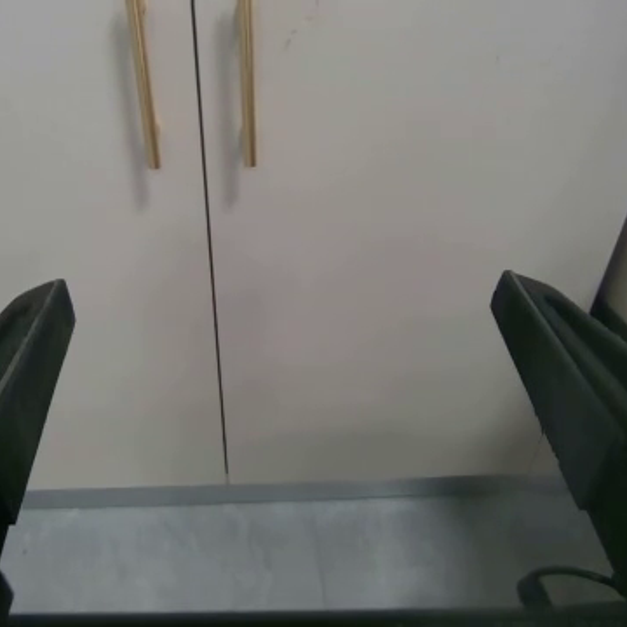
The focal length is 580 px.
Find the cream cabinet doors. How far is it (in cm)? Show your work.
Position in the image: (387, 262)
Edge pixels: (213, 240), (613, 240)
Size in pixels = 613 − 213 = 400 px
Real size ≈ 41.1 cm
Distance from the camera = focal length × real size ÷ size in pixels = 580 × 41.1 ÷ 400 = 59.6 cm
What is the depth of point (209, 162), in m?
0.518
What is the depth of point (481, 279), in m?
0.611
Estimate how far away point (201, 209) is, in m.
0.546
